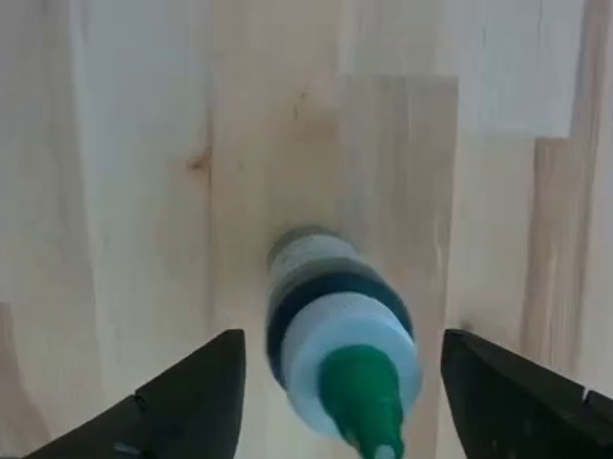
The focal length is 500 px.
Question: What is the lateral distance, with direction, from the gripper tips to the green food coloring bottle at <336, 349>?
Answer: Left by 0.5 cm.

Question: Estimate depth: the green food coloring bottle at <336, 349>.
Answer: 9.3 cm.

